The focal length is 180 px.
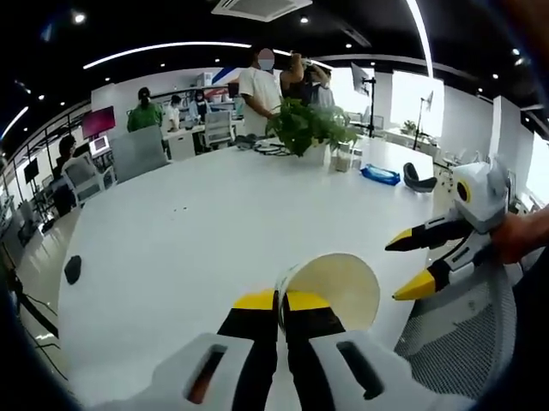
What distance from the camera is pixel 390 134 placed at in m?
2.622

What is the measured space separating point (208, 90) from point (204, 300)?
5.701 meters

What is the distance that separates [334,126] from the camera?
2.256 ft

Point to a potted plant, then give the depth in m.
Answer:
(308, 128), 0.673 m

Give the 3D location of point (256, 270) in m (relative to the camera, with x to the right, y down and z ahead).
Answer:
(-0.044, 0.124, 0.320)

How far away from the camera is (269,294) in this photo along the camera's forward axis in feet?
0.315

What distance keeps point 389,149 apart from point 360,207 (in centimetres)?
108.7

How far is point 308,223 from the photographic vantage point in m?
0.440

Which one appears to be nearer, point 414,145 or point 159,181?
point 159,181

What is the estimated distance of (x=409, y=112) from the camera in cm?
366.5

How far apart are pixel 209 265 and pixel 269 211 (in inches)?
8.78

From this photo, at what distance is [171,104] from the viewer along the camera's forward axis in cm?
282.0

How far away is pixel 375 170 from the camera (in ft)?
2.244

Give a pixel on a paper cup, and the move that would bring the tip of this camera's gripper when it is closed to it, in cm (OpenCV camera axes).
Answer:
(330,291), offset (3.6, 0.8, -1.8)

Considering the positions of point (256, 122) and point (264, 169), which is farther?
point (256, 122)

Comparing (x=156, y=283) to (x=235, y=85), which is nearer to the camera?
(x=156, y=283)

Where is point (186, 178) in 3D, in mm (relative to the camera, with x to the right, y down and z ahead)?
(-397, -108, 695)

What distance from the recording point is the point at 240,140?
1.056 meters

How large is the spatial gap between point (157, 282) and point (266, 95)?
157.8 cm
